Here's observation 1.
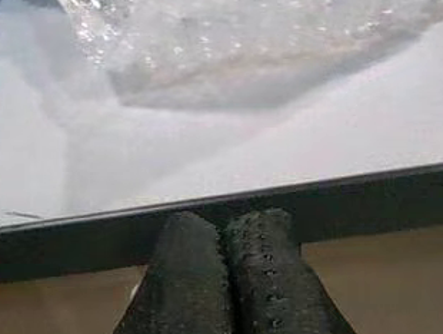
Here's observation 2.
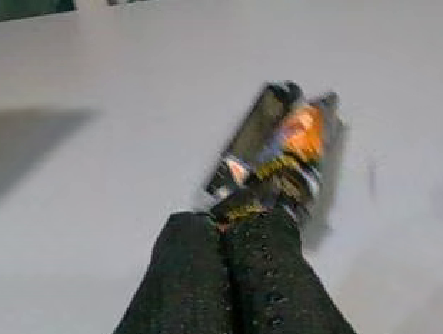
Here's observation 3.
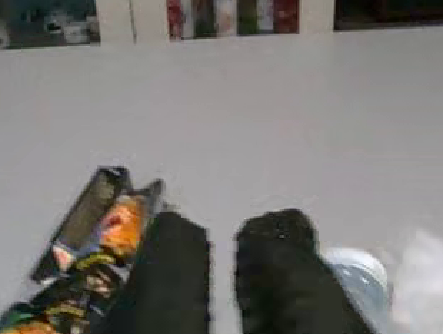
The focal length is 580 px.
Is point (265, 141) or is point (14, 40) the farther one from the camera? point (14, 40)
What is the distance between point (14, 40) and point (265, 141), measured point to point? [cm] 85.1 centimetres
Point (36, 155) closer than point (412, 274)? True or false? false
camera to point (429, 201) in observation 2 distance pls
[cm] 23.8 centimetres
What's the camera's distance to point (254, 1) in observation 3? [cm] 113.9 centimetres
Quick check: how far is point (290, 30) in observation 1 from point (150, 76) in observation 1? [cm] 4.3 centimetres
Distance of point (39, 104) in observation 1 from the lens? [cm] 17.7 centimetres
